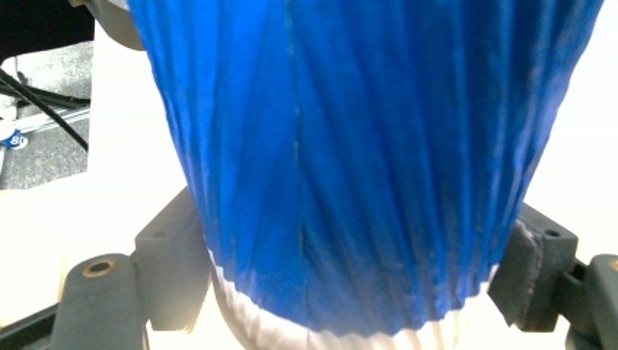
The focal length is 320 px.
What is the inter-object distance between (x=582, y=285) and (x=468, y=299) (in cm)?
2.4

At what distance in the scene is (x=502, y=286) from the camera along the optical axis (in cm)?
7.8

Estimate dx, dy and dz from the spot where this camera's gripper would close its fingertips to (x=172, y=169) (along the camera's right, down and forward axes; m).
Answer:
(-0.127, -0.011, 0.162)

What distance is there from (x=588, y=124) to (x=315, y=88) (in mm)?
337

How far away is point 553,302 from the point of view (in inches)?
2.76

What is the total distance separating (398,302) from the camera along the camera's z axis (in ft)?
0.19

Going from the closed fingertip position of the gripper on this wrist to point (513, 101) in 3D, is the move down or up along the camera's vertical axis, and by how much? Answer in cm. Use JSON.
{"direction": "up", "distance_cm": 1.7}

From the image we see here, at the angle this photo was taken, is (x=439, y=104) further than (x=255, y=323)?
No

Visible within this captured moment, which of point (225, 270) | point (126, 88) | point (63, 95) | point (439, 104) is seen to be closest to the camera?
point (439, 104)

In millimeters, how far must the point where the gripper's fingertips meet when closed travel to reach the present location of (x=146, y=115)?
271

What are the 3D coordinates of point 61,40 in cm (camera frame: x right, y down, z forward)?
(-104.0, -56.7, 132.5)

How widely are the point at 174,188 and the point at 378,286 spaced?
243 millimetres

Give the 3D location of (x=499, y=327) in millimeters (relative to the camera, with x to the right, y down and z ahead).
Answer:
(119, 96, 196)

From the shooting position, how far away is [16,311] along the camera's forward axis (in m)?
0.32

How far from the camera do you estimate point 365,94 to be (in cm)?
4.1

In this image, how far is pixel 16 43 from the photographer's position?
1254 mm

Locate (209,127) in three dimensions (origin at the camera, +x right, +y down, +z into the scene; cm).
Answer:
(-1.5, -0.7, 4.8)

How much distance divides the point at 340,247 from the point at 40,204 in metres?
0.44

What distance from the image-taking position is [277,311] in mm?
61

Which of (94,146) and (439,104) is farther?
(94,146)

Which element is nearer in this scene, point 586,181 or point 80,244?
point 586,181

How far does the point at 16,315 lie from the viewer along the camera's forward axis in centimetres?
31.8

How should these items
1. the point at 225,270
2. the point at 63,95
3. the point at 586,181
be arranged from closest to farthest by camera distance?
the point at 225,270
the point at 586,181
the point at 63,95

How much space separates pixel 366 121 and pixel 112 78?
1.288ft

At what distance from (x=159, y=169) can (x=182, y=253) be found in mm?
234

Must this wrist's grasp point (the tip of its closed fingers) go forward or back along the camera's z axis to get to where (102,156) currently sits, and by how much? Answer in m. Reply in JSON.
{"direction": "forward", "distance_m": 0.177}

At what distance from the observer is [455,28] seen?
37 millimetres
